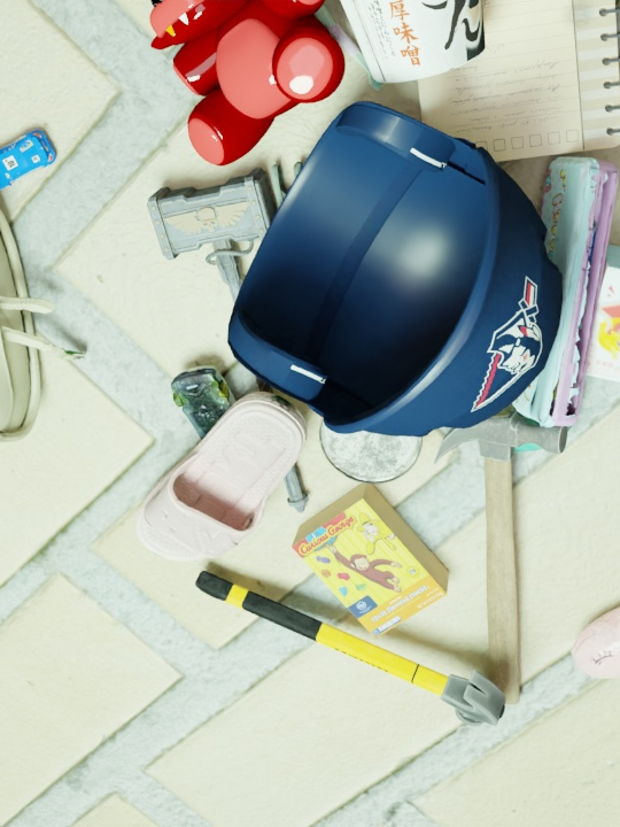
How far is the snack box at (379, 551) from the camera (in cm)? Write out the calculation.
Edges: (326, 506), (418, 611)
Actual size ~ 13.3 cm
Size in pixels = sqrt((418 - 326)**2 + (611 - 506)**2) = 140 px
Focal length ~ 1050 px
Depth = focal length * actual size / size in pixels = 1050 * 13.3 / 140 = 99.8 cm
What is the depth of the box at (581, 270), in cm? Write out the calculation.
Edges: (583, 157), (548, 426)
Actual size ~ 21.8 cm
Size in pixels = sqrt((583 - 548)**2 + (426 - 157)**2) = 271 px
Depth = focal length * actual size / size in pixels = 1050 * 21.8 / 271 = 84.5 cm
